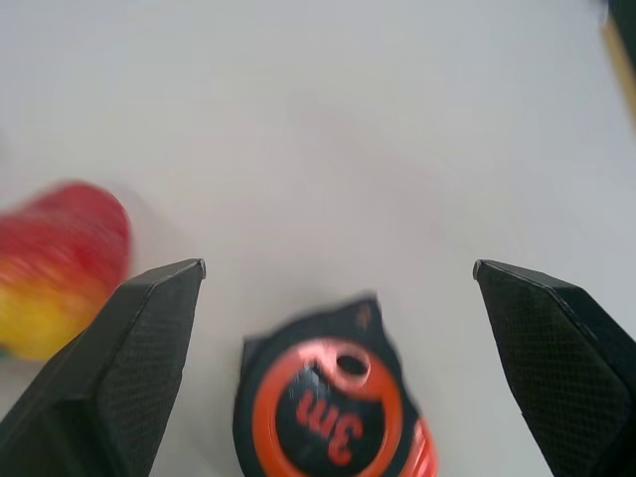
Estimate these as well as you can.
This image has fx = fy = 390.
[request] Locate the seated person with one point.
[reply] not in view
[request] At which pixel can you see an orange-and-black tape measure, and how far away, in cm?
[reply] (332, 402), 12.0 cm
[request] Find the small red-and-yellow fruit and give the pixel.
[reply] (55, 269)
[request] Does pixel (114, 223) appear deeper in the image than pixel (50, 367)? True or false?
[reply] true
